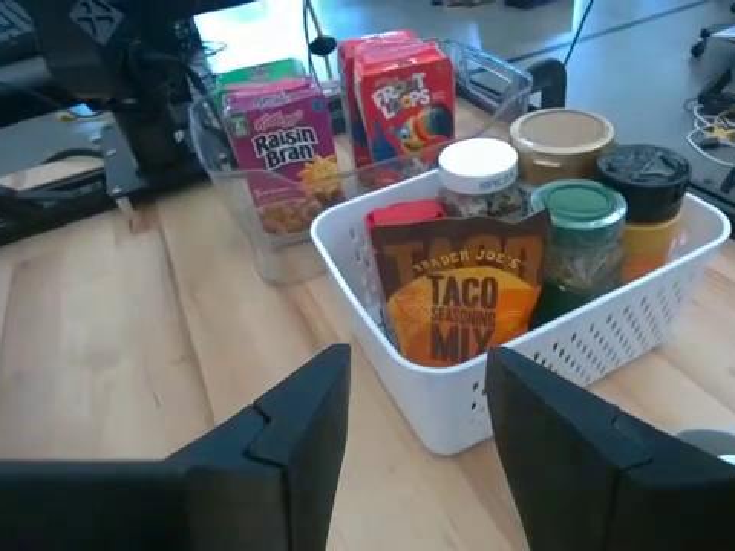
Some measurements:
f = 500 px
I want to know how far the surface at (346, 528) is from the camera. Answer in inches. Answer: 9.6
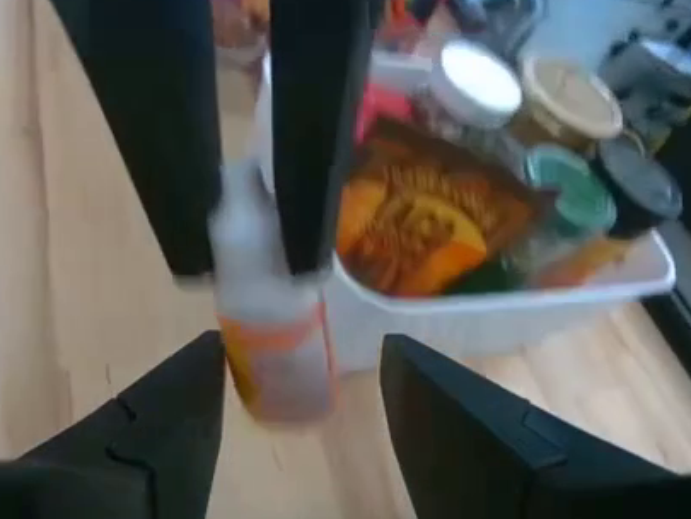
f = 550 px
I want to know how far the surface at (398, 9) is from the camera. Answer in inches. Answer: 15.1
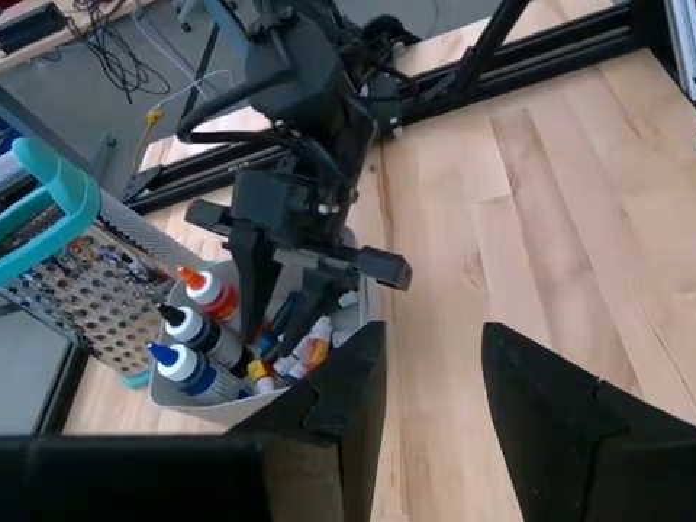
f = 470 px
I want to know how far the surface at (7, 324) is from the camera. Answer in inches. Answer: 92.5
